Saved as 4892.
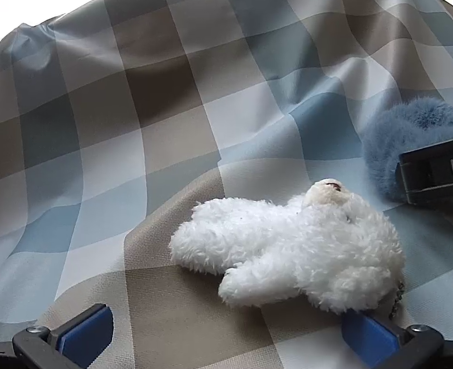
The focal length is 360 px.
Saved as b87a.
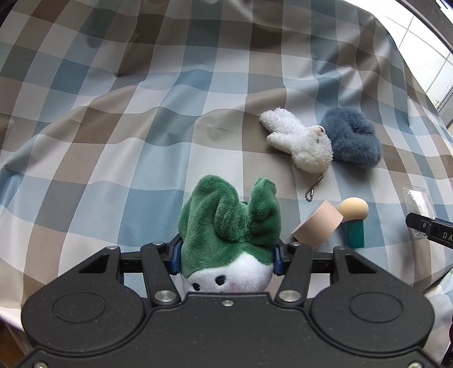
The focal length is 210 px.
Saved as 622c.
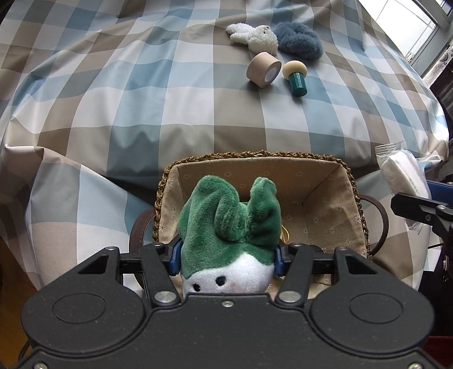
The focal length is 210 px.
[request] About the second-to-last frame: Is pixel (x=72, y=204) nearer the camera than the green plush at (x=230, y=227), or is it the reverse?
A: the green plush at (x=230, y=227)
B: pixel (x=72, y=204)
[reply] A
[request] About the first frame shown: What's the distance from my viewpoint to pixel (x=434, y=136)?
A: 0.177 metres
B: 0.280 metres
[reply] A
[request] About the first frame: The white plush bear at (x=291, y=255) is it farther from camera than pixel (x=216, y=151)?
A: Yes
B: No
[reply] B
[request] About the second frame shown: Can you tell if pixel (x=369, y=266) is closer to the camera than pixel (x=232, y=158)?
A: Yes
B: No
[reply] A
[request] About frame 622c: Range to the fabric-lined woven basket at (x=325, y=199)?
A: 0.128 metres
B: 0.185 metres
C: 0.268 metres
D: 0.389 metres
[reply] C
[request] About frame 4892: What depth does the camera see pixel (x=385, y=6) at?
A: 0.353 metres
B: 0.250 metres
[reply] A
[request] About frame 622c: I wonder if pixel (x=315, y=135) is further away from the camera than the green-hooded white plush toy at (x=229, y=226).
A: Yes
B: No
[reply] A
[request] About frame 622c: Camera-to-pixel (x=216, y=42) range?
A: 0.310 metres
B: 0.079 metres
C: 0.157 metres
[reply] A
